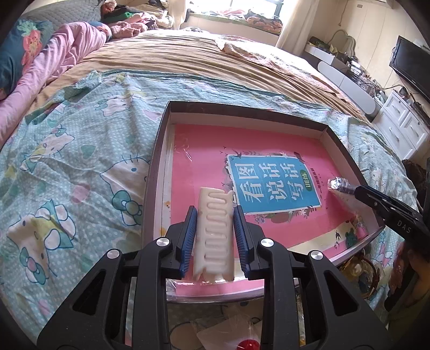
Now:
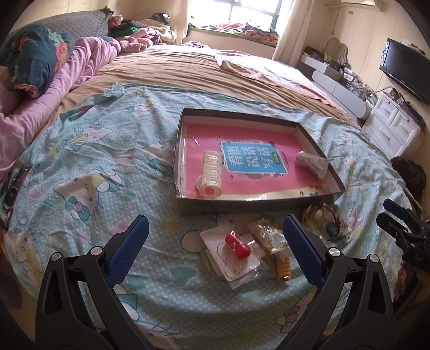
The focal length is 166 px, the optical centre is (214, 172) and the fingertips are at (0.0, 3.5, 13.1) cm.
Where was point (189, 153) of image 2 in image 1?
[175, 180]
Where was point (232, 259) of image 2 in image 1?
out of view
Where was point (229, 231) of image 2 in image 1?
[244, 335]
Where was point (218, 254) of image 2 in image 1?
out of view
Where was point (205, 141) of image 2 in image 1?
[203, 154]
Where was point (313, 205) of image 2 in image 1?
[353, 257]
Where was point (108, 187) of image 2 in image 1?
[58, 241]
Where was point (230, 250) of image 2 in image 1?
out of view
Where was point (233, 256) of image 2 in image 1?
out of view
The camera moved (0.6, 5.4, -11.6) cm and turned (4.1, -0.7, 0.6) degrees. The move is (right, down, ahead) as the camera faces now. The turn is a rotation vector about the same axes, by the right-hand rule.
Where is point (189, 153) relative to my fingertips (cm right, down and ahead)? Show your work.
Match in image 1: (175, 180)
Lens distortion: small
With the camera's turn undone = (175, 180) rotated by (-4.1, 0.7, -0.6) degrees = (177, 192)
Shift in y = 192 − 153 = 39 px
Pixels from centre = 192 − 172 = 20 px
Depth = (focal length × move down − pixels from centre × move ahead) / shift = (166 × 5.4 − 20 × (-11.6)) / 39 = (896.4 − (-232)) / 39 = 1128.4 / 39 = 28.9 cm
Right of the camera ≈ -4.6 cm
Down from the camera ≈ -3.2 cm
From the fingertips = (right, down, depth) − fingertips = (-4.6, -3.2, 28.9) − (0.0, 3.5, 13.1) = (-4.6, -6.7, 15.8) cm
Between the fingers? no
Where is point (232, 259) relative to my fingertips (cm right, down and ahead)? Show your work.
Match in image 1: out of view, so can't triangulate
Depth by eye ≈ 15.5 cm
Right of the camera ≈ 1.8 cm
Down from the camera ≈ 9.1 cm
From the fingertips = (right, down, depth) − fingertips = (1.8, 9.1, 15.5) − (0.0, 3.5, 13.1) = (1.8, 5.6, 2.4) cm
Between the fingers? no
